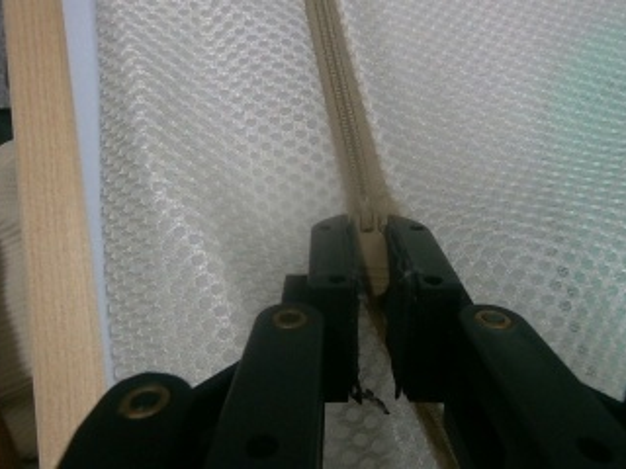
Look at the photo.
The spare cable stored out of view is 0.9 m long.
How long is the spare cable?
The spare cable is 0.9 m long.
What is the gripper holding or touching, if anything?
The gripper's jaws are closed around the tan pull tab of a zipper.
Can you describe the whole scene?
A black gripper reaches in from the bottom of the view and grips the pull of a tan zipper set into white mesh fabric. A light wooden strip runs along the left side, and a faint green tint shows through or on the mesh at the right.
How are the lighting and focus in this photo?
The photo is rather dim and a little soft and grainy, but the main shapes are still clear.
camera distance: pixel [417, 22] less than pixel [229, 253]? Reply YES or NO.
NO
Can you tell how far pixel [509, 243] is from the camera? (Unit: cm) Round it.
13 cm
